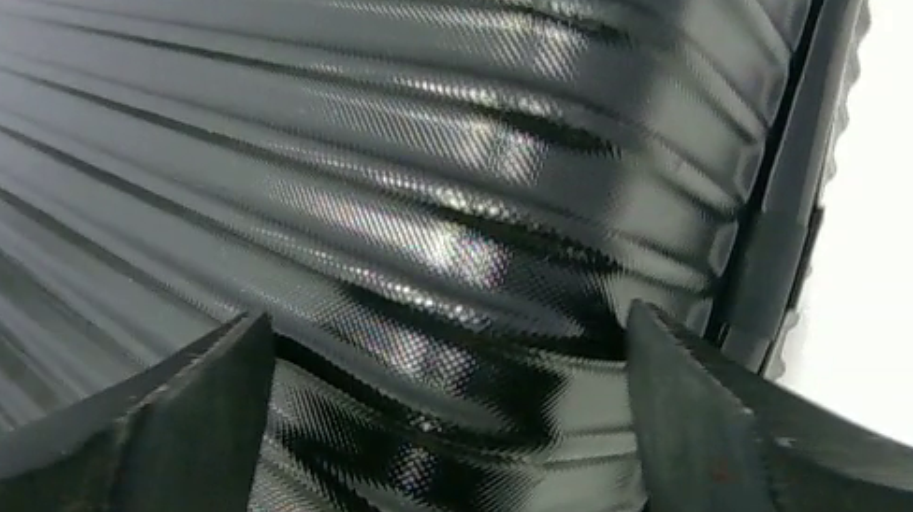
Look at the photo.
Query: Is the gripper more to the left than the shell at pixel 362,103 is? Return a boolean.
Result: False
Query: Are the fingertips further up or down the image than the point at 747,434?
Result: Up
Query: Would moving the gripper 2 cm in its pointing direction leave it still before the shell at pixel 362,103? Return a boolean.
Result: True
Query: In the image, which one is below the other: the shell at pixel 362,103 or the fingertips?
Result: The fingertips
